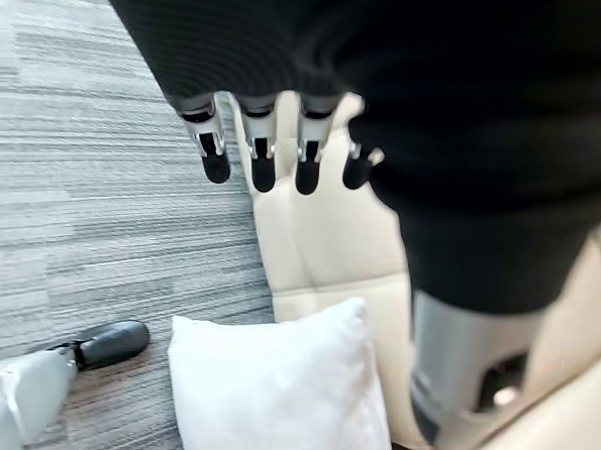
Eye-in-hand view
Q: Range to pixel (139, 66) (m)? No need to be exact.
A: 0.71 m or so.
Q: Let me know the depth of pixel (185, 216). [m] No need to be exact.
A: I'd estimate 0.68 m.
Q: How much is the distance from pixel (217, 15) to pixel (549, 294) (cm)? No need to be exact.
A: Best guess: 9 cm.
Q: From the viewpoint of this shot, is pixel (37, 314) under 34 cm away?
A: No.
